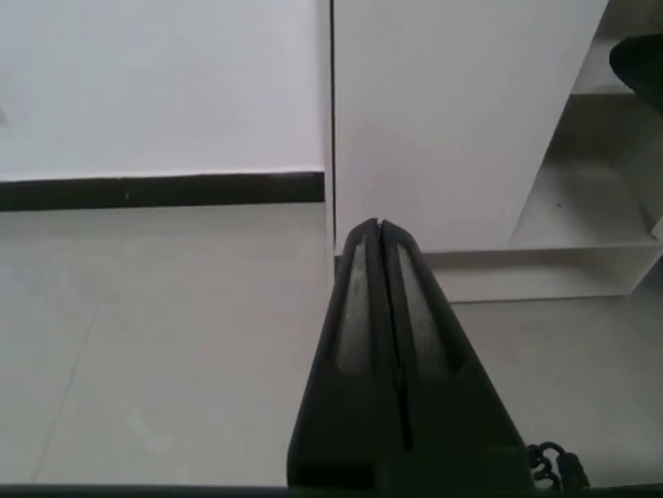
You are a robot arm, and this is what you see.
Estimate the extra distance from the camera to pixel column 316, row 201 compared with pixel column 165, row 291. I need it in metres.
It's 0.109 m farther away.
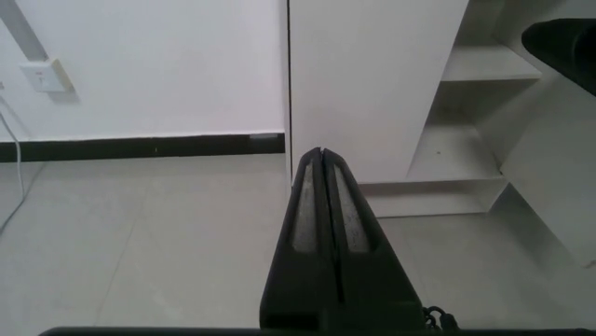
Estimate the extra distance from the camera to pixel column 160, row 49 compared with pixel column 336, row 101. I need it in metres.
It's 0.151 m farther away.
